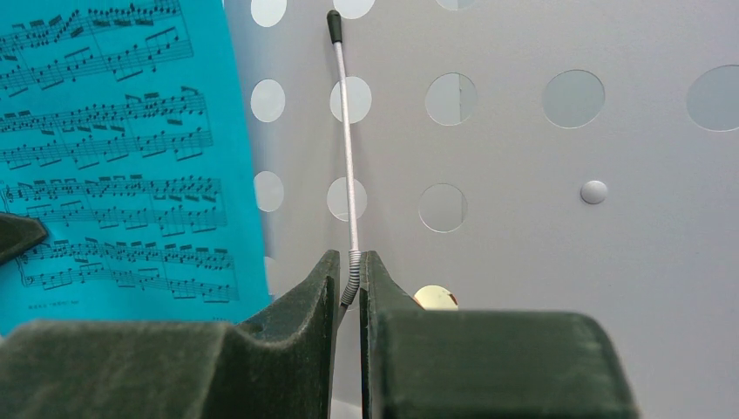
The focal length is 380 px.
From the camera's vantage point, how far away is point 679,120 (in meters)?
0.120

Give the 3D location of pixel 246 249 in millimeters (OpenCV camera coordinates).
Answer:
(-62, 18, 189)

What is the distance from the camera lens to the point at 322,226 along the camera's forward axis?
175 millimetres

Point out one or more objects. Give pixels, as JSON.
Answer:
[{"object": "wire page holder", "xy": [346, 131]}]

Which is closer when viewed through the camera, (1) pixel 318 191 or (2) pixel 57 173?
(1) pixel 318 191

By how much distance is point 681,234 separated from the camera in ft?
0.406

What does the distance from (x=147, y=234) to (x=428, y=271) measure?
156 mm

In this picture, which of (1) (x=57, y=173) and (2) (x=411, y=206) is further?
(1) (x=57, y=173)

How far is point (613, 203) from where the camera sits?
12.9 centimetres

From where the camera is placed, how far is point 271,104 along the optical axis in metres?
0.174

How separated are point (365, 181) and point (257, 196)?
5.8cm

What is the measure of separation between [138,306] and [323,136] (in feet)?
0.543

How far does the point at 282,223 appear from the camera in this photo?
0.182 meters

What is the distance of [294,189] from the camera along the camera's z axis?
0.177 meters

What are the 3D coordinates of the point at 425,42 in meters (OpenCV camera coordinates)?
(0.021, -0.066, 0.145)

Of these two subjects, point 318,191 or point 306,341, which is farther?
point 318,191

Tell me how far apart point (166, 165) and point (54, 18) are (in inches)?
3.30

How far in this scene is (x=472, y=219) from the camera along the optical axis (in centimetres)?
14.9
